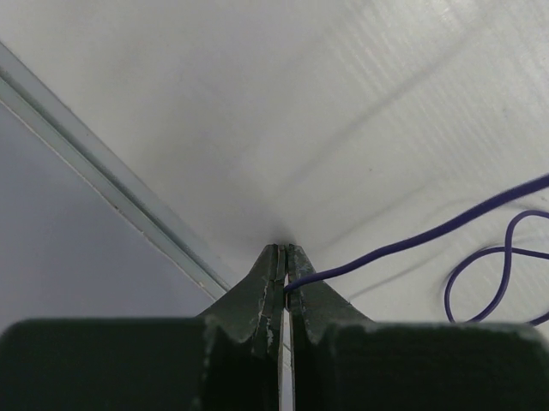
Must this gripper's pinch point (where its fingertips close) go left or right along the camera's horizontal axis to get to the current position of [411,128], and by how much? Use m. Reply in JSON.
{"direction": "right", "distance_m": 0.042}

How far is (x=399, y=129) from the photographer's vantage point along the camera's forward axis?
0.128 metres

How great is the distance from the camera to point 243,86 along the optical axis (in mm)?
131

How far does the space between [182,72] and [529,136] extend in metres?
0.121

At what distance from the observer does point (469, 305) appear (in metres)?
0.167

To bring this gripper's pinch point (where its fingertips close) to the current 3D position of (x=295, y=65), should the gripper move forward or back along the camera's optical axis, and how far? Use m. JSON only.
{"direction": "back", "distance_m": 0.025}

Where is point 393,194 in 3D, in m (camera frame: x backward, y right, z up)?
(-0.143, 0.046, 0.004)

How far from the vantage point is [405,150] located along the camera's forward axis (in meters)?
0.132

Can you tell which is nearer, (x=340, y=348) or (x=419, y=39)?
(x=340, y=348)

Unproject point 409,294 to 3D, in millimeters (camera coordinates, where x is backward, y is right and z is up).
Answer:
(-170, 63, -41)

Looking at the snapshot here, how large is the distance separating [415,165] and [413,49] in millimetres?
41

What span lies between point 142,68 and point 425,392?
0.450ft

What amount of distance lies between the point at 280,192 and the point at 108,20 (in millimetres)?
85

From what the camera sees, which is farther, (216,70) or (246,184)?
(246,184)

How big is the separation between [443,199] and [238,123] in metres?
0.083

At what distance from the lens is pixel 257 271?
0.363 ft

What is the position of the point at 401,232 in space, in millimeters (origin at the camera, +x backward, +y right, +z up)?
(-151, 52, -11)

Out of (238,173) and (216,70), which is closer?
(216,70)

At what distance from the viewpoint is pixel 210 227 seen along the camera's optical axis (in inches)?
6.59

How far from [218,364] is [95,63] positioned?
13.5cm

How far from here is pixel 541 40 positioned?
10.4 cm

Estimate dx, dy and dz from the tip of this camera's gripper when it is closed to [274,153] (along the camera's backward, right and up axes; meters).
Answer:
(0.007, -0.005, 0.038)

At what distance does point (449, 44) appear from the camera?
110 millimetres

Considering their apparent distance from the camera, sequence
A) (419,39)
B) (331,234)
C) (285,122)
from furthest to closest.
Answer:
1. (331,234)
2. (285,122)
3. (419,39)

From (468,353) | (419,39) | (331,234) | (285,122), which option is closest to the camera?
(468,353)

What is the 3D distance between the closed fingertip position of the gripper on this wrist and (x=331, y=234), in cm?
2.2

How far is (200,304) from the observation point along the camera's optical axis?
196mm
